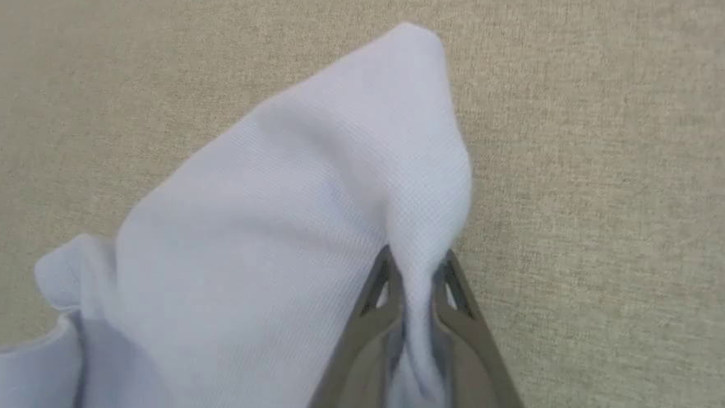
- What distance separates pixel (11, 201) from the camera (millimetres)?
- 280 mm
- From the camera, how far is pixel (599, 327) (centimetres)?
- 13.0 cm
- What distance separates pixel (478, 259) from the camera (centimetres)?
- 15.2 cm
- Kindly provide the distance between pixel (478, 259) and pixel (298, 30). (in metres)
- 0.156 m
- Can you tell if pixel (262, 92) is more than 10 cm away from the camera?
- Yep
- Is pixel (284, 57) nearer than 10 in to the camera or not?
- Yep
